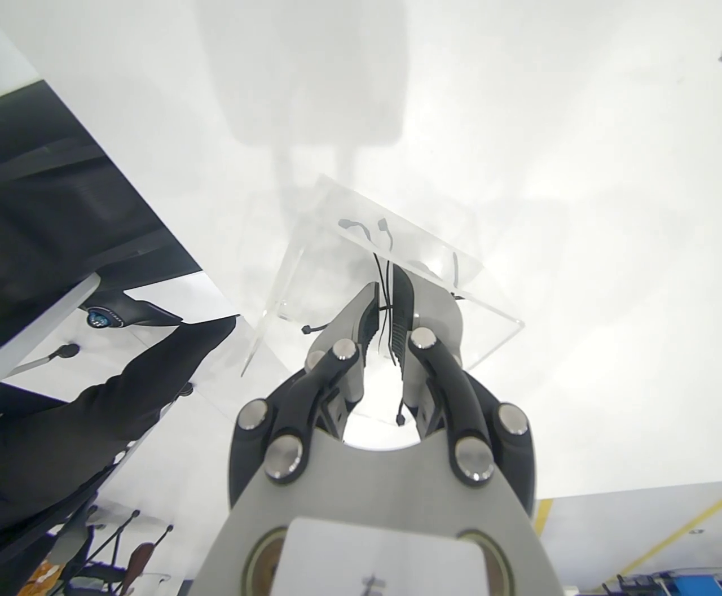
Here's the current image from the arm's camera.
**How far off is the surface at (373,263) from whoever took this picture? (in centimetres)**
Estimated at 13.3 centimetres.

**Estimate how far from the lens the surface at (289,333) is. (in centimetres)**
The camera is 16.1 centimetres from the surface at (289,333).

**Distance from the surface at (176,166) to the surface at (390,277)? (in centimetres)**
roughly 10.7 centimetres

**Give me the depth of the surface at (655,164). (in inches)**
Looks like 4.2 inches.

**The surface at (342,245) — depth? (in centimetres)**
That's 12.8 centimetres.

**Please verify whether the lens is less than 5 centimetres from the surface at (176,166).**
no

